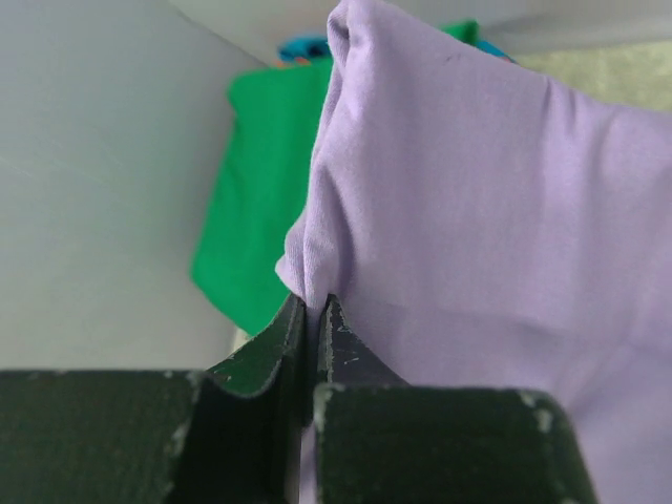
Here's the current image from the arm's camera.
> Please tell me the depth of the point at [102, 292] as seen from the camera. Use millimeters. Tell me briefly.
Roughly 362 mm from the viewpoint.
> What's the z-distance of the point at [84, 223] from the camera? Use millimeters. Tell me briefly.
The point at [84, 223] sits about 339 mm away.
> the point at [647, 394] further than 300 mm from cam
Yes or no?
no
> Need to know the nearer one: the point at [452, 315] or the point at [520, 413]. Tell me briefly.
The point at [520, 413] is closest.
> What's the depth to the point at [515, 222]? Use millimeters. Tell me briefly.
I'd say 164 mm.
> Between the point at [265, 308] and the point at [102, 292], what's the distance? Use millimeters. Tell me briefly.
My estimate is 179 mm.
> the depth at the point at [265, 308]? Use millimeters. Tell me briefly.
Roughly 280 mm.
